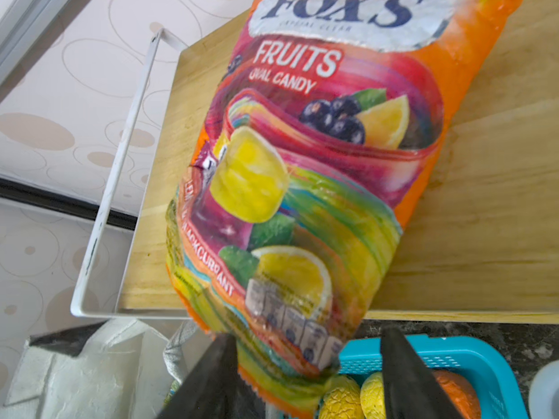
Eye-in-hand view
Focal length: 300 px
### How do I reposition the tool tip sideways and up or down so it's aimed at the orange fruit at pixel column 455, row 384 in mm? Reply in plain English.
Jog 152 mm right and 233 mm down.

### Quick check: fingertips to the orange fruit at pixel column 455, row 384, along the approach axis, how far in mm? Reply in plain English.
Approximately 121 mm.

